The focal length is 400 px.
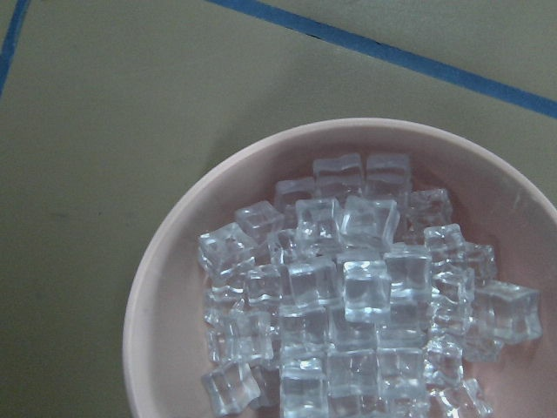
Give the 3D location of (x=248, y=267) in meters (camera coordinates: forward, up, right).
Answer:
(0.220, -0.033, -0.017)

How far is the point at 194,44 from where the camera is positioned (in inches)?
10.43

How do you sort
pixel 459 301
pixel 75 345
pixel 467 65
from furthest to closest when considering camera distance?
pixel 75 345 > pixel 467 65 > pixel 459 301

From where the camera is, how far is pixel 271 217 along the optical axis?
22.1cm

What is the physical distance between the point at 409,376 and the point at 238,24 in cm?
23.5

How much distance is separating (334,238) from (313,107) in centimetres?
10.1

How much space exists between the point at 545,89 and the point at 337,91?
0.431ft

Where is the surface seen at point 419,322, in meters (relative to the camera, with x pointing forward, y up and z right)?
(0.210, -0.060, 0.073)

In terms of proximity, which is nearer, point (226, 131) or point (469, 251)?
point (469, 251)

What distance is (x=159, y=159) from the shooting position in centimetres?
27.0

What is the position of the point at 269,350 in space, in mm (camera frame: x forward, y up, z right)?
(217, -77, -6)

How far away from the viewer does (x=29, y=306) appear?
0.280 meters

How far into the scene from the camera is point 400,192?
8.14 inches

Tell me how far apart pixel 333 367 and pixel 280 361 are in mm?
28

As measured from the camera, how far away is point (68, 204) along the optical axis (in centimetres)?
27.5

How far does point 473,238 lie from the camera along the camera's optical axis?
0.211 meters

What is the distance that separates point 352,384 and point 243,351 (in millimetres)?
61

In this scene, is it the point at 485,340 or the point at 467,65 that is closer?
the point at 485,340

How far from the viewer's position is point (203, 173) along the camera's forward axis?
0.881 ft

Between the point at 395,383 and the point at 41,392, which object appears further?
the point at 41,392

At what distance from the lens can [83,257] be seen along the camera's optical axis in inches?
10.86

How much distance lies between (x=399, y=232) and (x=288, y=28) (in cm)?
15.1

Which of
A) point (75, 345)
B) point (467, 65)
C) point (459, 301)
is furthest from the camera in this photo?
point (75, 345)
